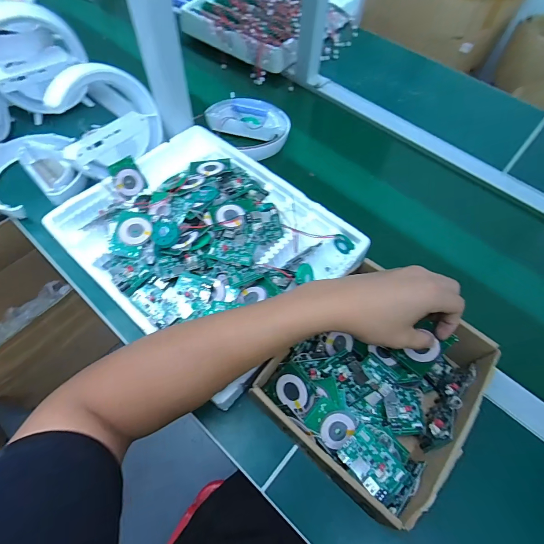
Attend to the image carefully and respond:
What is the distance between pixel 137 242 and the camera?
0.424 metres

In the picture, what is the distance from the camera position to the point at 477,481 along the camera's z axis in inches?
15.73

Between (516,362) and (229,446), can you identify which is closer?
(229,446)

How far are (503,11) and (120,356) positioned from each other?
1755mm

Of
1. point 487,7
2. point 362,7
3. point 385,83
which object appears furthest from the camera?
point 362,7

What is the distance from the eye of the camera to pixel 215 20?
0.727 metres

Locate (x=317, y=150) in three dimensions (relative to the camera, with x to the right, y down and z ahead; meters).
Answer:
(0.115, -0.303, 0.835)

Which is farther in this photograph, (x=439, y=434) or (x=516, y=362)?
(x=516, y=362)

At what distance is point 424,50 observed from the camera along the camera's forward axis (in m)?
1.389

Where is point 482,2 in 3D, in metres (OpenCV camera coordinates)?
(0.766, -0.981, 1.221)

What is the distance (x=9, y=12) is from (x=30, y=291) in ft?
2.772

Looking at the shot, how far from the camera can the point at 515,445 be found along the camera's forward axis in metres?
0.390

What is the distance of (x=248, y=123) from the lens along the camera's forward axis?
1.967 ft

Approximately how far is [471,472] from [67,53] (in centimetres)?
87.0

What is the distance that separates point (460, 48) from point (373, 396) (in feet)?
5.345

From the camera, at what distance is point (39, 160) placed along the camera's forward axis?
0.545 m

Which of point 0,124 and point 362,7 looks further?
point 362,7

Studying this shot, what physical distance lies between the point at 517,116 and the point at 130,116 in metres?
0.737

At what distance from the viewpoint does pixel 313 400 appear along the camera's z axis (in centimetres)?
35.7

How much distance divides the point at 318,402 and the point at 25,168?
565 mm

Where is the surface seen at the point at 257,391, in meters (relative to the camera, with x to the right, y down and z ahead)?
(-0.014, 0.116, 0.326)

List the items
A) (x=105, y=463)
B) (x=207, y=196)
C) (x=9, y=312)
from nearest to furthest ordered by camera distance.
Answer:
(x=105, y=463) → (x=207, y=196) → (x=9, y=312)

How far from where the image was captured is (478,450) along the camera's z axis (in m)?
0.409
